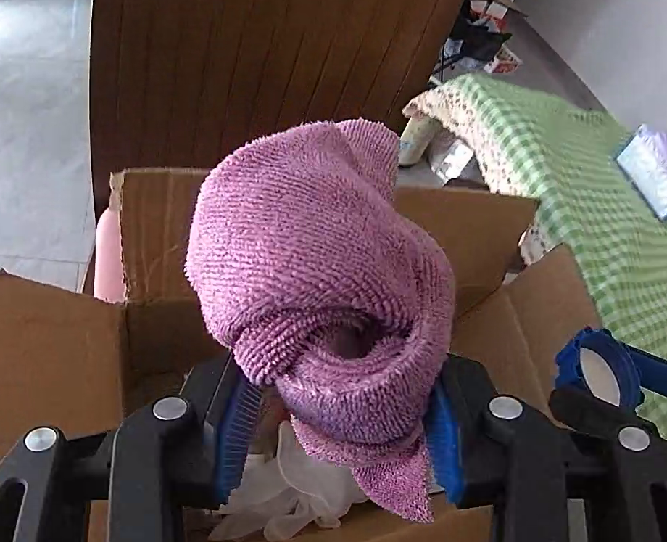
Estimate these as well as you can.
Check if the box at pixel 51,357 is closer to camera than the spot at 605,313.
Yes.
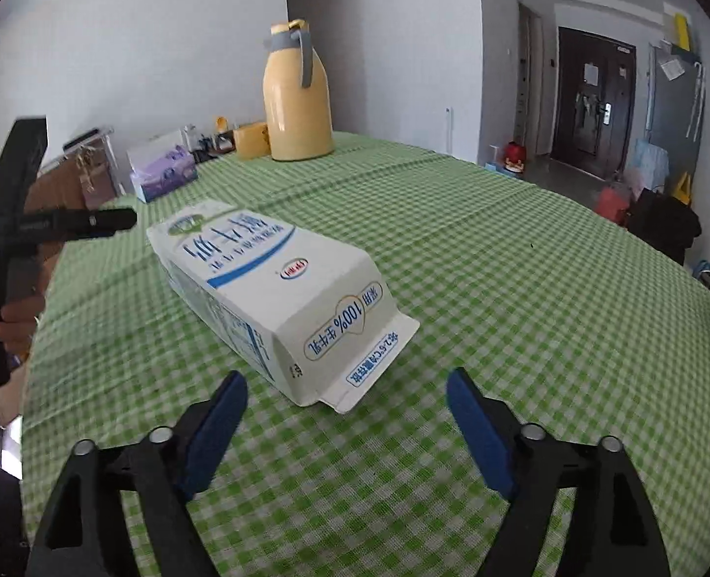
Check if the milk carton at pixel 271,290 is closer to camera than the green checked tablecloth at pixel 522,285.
Yes.
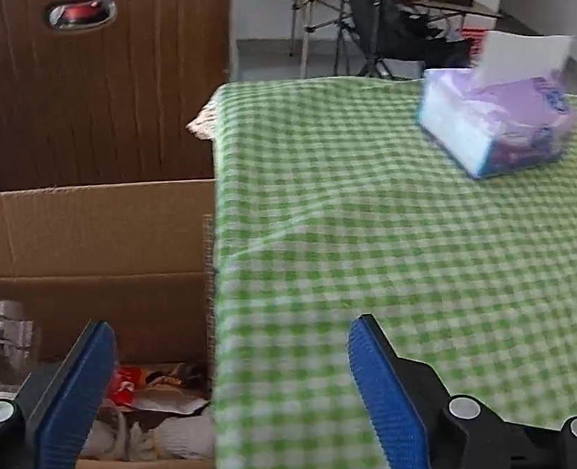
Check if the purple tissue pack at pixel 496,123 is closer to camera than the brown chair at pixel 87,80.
Yes.
